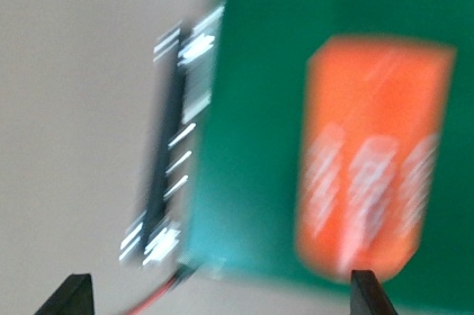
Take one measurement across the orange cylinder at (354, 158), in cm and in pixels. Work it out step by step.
Physical size ~ 5.7 cm
Opposite edges: (302, 152), (433, 168)
Size in the image = sqrt((433 - 302)**2 + (168 - 152)**2) = 132 px
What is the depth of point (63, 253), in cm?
31.4
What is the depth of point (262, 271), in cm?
22.2
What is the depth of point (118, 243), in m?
0.31
